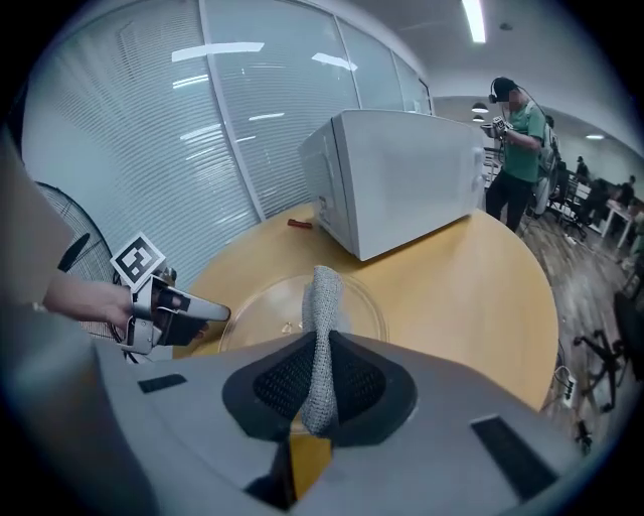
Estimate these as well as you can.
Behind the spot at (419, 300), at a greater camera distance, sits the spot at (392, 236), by 7 cm.
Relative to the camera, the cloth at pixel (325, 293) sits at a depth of 11 cm.
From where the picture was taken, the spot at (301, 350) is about 8 cm away.
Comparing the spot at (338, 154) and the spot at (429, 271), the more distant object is the spot at (429, 271).
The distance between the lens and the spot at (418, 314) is 19 cm.
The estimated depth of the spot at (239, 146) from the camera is 59 cm.
